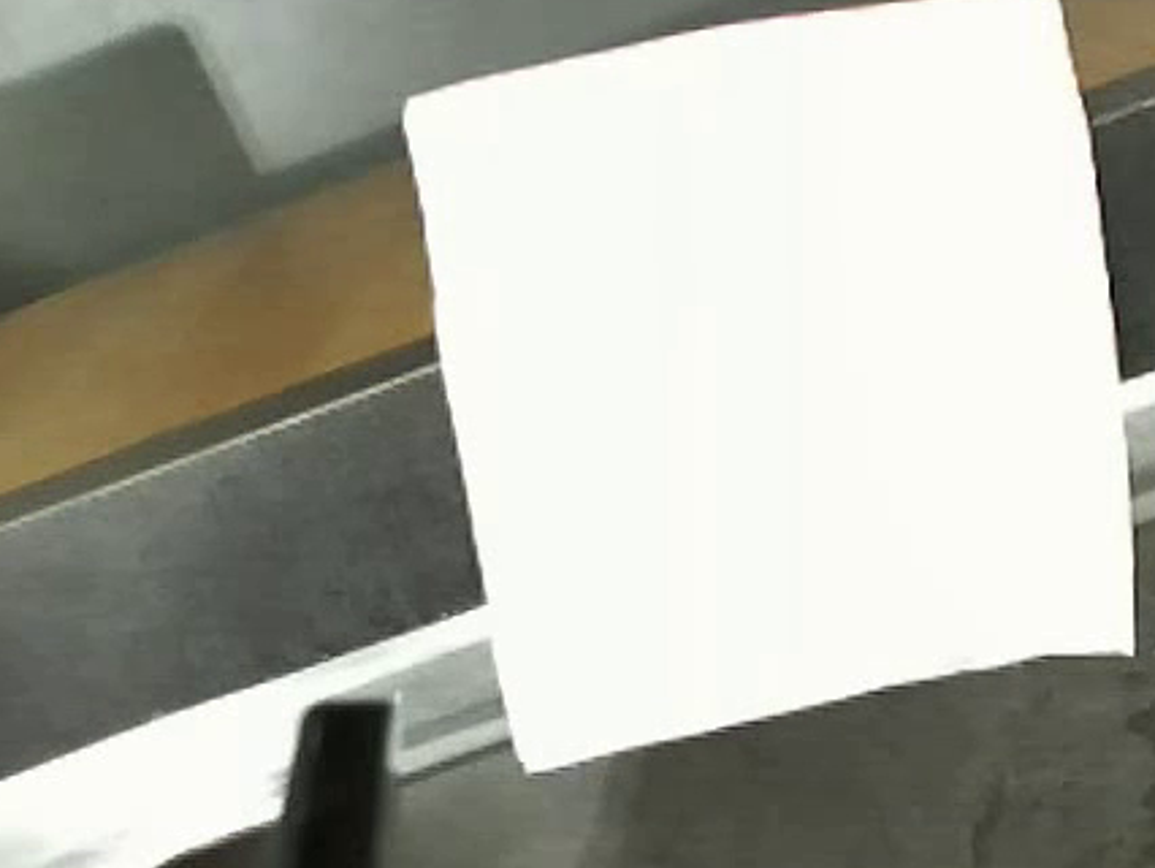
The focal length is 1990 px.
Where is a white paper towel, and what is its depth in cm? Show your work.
Location: (760, 212)
Edges: (724, 27), (846, 694)
Size in pixels = √((846 - 724)² + (694 - 27)²) = 678 px
Real size ≈ 15.0 cm
Distance = focal length × real size / size in pixels = 1990 × 15.0 / 678 = 44.0 cm
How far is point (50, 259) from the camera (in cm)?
124.4
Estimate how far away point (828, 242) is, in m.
0.425
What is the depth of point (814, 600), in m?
0.448
